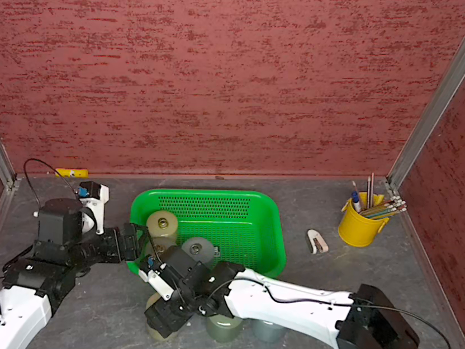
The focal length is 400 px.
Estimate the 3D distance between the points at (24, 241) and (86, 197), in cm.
47.1
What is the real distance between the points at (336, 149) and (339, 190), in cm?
12.4
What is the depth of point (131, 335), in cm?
92.2
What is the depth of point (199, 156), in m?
1.214
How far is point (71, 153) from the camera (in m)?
1.204
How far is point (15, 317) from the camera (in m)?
0.508
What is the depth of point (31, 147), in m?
1.195
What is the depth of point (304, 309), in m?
0.533
